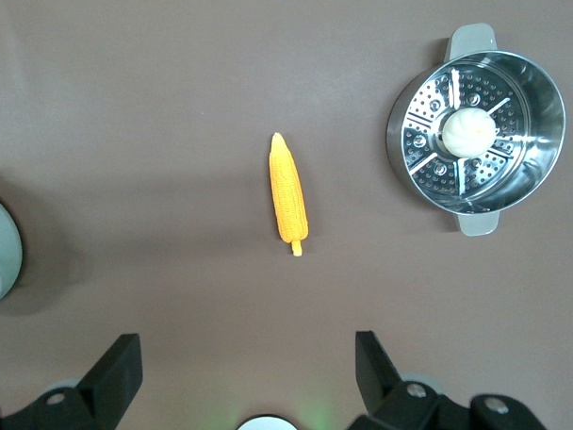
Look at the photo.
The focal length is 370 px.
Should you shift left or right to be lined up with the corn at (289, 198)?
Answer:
Right
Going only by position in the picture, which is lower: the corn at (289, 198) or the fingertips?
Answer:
The fingertips
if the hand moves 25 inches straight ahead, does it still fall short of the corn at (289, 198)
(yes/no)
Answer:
No
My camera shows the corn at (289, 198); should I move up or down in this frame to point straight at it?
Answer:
Up
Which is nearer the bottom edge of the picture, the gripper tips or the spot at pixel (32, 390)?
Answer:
The spot at pixel (32, 390)
